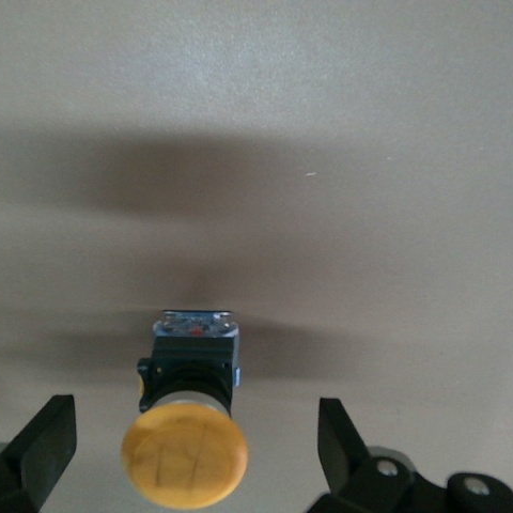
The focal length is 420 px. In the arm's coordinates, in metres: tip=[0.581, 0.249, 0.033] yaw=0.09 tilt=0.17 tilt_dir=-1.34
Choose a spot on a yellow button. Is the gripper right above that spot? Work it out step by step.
Yellow button: pixel (184, 449)
Where the gripper would land: (201, 408)
Offset right in the picture ≈ -0.003 m
Offset up in the picture ≈ 0.016 m (as if seen from straight overhead; perspective puts the point's pixel below the landing spot)
Picture right, in the arm's axes = (cos(yaw), sin(yaw)) = (cos(0.09), sin(0.09)) = (0.996, 0.090)
Picture up, in the arm's axes = (-sin(yaw), cos(yaw)) = (-0.090, 0.996)
Move = offset right · picture right + offset up · picture up = -0.003 · (0.996, 0.090) + 0.016 · (-0.090, 0.996) = (-0.004, 0.016) m
New position = tip + move = (0.581, 0.249) + (-0.004, 0.016) = (0.577, 0.265) m
Length of the move = √((-0.004)² + 0.016²) = 0.016 m
Lined up (within 0.02 m)? 0.016 < 0.02, so yes
